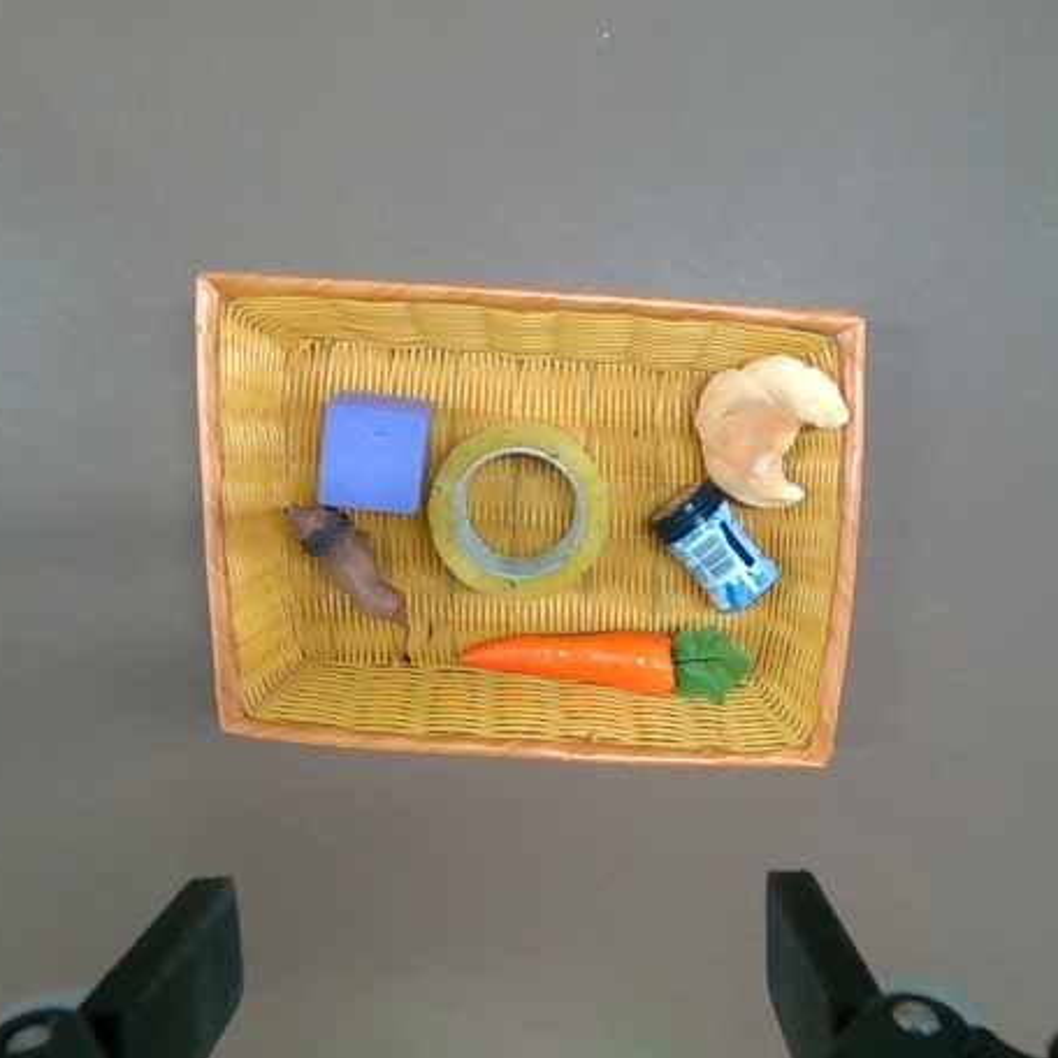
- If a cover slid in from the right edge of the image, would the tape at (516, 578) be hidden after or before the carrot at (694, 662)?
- After
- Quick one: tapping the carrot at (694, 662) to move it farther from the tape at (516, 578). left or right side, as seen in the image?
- Left
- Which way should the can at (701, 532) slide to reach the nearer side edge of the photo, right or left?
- Right
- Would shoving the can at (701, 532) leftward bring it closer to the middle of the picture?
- Yes
